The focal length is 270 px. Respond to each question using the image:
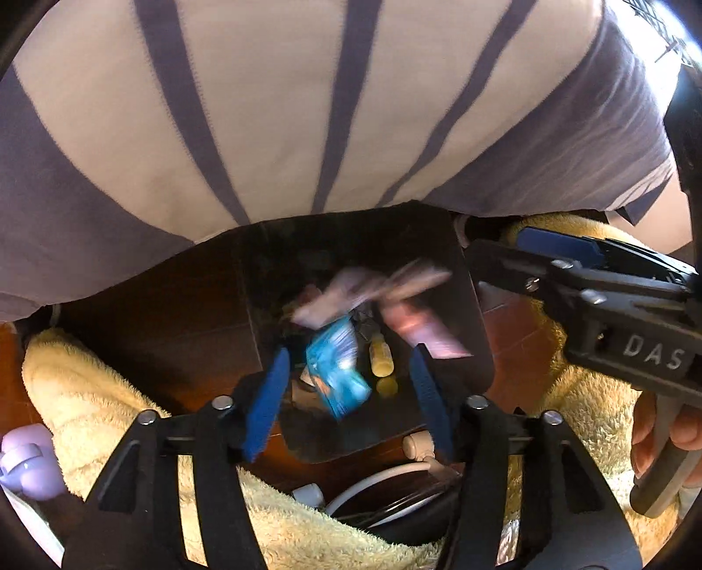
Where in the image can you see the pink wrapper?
[407,327]

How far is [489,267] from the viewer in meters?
0.104

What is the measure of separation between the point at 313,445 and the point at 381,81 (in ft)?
0.731

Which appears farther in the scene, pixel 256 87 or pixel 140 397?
pixel 140 397

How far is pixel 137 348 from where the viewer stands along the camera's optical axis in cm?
30.7

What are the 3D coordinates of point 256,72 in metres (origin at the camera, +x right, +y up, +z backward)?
(-0.027, 0.061, -0.057)

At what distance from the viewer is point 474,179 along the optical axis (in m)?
0.177

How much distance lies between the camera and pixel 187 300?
1.144ft

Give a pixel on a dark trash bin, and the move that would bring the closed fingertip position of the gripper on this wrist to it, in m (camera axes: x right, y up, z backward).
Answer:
(475,316), offset (0.115, 0.003, -0.101)

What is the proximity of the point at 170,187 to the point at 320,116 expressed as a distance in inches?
2.69

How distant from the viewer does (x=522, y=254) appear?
3.60 inches

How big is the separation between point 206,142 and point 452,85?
0.094 m

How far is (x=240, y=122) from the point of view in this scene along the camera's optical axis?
2.91 inches

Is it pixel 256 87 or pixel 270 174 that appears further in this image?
pixel 270 174

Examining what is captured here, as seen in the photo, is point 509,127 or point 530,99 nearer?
point 530,99

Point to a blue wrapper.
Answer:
(335, 371)

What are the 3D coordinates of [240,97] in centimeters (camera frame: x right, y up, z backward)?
(-3.4, 5.7, -6.3)

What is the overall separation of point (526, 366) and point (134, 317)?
77.9 cm

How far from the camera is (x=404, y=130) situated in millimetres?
105

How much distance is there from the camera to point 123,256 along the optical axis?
126 millimetres
